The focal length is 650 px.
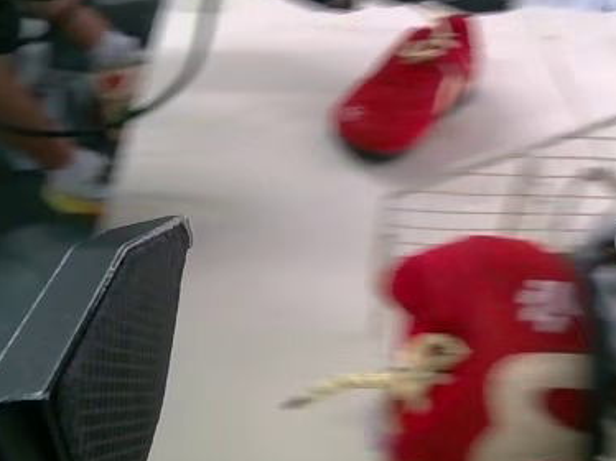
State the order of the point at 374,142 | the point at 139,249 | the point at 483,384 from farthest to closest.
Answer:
the point at 374,142 > the point at 483,384 > the point at 139,249

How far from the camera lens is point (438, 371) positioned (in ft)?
0.68

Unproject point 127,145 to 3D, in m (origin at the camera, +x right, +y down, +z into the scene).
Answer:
(-0.135, -0.065, 0.497)

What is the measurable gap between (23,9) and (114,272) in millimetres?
388

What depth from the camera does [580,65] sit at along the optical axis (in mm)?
586

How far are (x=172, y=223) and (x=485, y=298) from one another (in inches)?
5.21

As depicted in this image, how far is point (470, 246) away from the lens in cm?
21.6

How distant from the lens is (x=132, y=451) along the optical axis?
78 millimetres

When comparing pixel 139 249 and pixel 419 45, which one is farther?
pixel 419 45

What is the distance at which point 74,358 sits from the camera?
66 mm

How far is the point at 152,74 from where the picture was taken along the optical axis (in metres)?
0.56

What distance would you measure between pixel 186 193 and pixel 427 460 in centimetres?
30.7

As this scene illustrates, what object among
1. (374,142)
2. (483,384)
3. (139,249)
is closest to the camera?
(139,249)

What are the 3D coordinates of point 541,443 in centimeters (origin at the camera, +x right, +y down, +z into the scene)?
(6.9, 6.3, 18.6)

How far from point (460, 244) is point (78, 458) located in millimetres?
169

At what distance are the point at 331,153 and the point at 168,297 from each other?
405 millimetres

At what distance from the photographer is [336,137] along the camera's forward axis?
1.657ft

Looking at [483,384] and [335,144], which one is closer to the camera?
[483,384]

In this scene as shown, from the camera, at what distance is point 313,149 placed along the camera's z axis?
49.5 cm

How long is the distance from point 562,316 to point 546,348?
0.040 feet

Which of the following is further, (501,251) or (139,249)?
(501,251)

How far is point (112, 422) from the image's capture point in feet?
0.24

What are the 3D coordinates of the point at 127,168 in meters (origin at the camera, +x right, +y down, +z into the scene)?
(-0.131, -0.046, 0.480)
